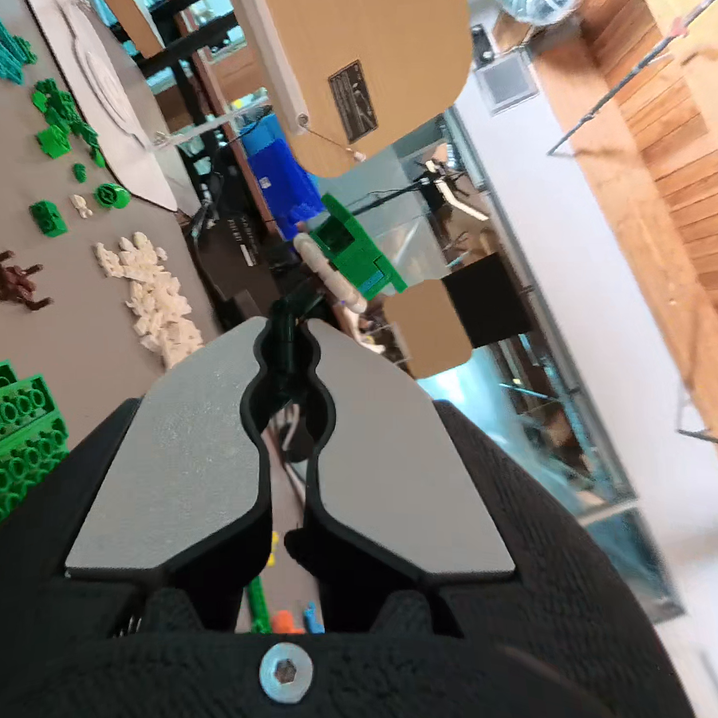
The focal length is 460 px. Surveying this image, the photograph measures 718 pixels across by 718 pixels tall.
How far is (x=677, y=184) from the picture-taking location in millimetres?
3694

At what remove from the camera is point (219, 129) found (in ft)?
5.850

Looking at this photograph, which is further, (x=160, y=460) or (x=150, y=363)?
(x=150, y=363)

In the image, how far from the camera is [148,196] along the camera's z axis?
0.405 meters

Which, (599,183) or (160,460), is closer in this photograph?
(160,460)

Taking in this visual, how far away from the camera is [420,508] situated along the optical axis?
0.247ft

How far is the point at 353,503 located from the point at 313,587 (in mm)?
397

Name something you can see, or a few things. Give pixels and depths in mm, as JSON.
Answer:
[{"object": "small green build", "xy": [359, 255], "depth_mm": 122}]

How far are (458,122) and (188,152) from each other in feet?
8.414

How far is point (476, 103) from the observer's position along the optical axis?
3.931m

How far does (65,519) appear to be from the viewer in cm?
6.5

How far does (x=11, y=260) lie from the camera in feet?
0.594

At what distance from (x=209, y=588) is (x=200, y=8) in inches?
180.75

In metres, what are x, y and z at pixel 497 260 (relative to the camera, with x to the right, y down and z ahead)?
(0.438, -0.327, 1.616)

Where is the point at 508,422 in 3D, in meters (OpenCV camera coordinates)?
(1.216, 0.544, 4.170)

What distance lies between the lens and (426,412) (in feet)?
0.312

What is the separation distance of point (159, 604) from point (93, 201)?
0.312 meters
